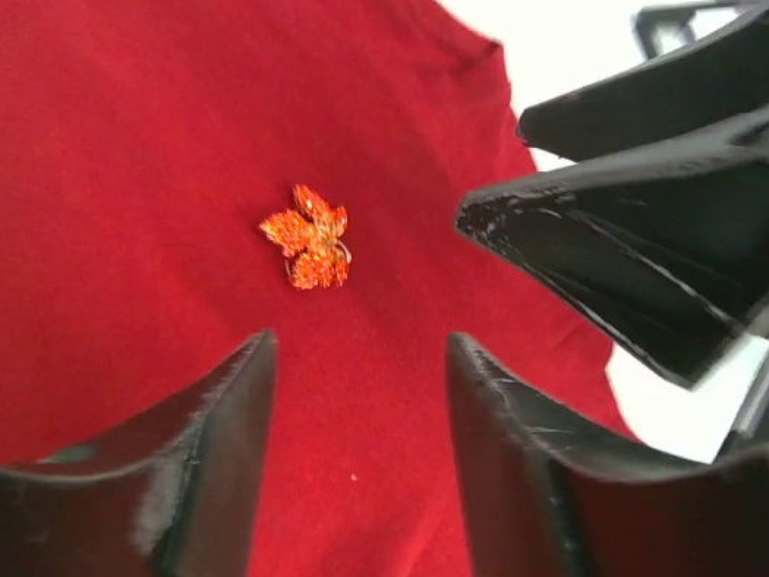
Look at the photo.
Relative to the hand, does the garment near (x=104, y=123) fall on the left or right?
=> Left.
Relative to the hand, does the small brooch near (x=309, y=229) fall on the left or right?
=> Left.
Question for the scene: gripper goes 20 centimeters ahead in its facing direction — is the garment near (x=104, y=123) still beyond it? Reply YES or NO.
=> NO.
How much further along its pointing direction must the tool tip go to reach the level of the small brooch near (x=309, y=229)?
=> About 4.0 inches.
